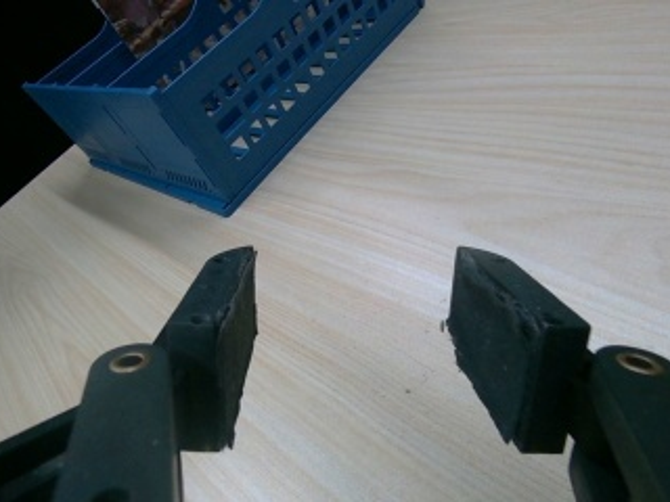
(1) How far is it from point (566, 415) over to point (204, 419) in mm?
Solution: 59
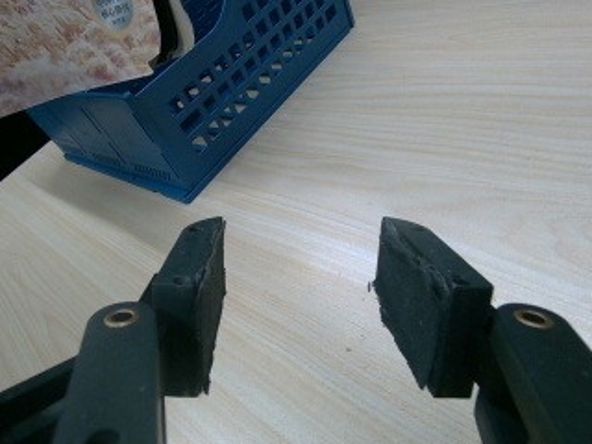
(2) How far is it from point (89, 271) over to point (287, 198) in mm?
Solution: 161
